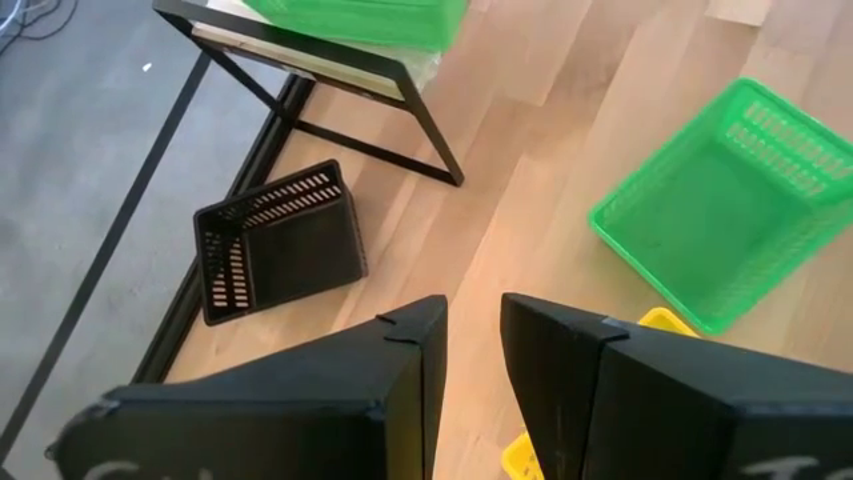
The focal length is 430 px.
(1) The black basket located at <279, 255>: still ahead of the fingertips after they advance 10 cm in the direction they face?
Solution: Yep
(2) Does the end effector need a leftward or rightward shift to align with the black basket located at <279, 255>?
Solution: Left
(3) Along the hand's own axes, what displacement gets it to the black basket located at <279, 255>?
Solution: Left: 17.0 cm / down: 11.1 cm / forward: 32.3 cm
